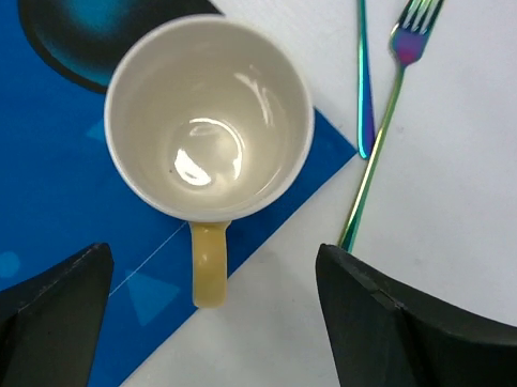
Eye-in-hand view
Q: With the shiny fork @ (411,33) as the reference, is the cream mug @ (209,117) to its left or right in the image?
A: left
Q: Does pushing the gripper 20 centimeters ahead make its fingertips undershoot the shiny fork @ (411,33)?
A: no
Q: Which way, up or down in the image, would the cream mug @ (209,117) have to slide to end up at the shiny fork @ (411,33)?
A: up
